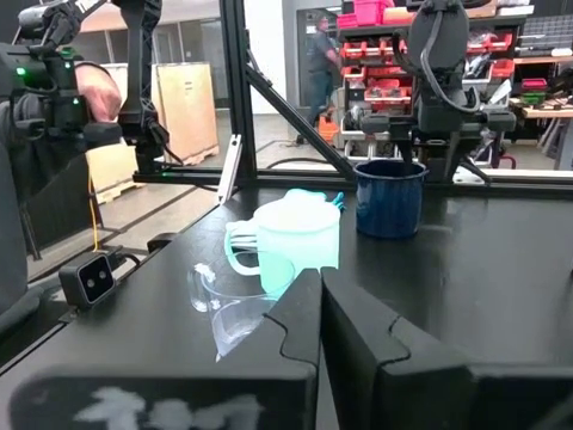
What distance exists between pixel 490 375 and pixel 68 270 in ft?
1.44

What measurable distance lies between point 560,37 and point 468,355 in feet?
12.68

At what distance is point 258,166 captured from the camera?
0.85 meters

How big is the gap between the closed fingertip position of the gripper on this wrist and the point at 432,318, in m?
0.31

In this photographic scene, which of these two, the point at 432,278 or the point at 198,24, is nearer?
the point at 432,278

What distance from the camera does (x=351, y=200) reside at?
687 mm

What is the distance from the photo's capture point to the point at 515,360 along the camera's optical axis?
1.042ft

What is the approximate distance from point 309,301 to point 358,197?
48.3 cm

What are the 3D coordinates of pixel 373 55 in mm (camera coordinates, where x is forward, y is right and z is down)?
(2318, 517, -953)

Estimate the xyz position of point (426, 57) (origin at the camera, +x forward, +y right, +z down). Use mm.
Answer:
(421, 152, -170)

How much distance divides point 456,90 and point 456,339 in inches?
11.31

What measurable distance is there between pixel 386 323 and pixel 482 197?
67.6cm

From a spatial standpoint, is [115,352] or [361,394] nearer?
[361,394]

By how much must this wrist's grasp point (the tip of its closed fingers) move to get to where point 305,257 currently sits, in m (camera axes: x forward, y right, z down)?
(0.270, 0.009, 0.022)

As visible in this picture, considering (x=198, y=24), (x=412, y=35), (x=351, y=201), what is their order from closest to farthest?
1. (x=412, y=35)
2. (x=351, y=201)
3. (x=198, y=24)

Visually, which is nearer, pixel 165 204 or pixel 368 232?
pixel 368 232

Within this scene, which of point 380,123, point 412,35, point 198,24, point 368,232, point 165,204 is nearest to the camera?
point 412,35

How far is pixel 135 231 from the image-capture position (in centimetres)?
274.8

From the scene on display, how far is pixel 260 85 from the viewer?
718 mm

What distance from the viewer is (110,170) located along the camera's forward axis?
119.43 inches

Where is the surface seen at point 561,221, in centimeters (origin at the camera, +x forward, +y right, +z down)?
(55.6, 39.5, 1.0)

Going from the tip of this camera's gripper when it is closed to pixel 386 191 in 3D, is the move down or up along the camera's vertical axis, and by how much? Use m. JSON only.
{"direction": "up", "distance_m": 0.049}

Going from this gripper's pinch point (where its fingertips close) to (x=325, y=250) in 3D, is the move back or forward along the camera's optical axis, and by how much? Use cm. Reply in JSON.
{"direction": "forward", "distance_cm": 27.8}

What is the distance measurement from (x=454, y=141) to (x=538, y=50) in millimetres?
3473

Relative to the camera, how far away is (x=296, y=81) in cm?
456.5

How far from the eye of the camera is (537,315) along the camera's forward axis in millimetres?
367

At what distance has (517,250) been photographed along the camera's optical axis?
486 millimetres
